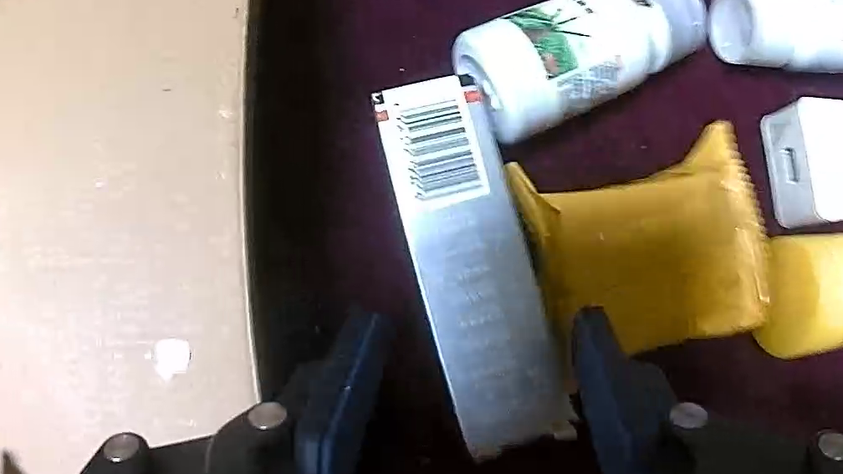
Input: To crop the barcode at pixel 441,150 out of this picture while leaving the yellow packet at pixel 651,253 in, which edge, right or left, should the crop come from?
Output: left
Input: If someone at the camera is told to take the leftmost of the two, which do they pick, the yellow packet at pixel 651,253 or the barcode at pixel 441,150?
Output: the barcode
Input: If you read the photo like a line of English text, does the white square box at pixel 827,160 come before or after the middle?
Output: after
Input: Would the horizontal pixel coordinate of the centre be larger than that of the white square box at pixel 827,160?
Output: no
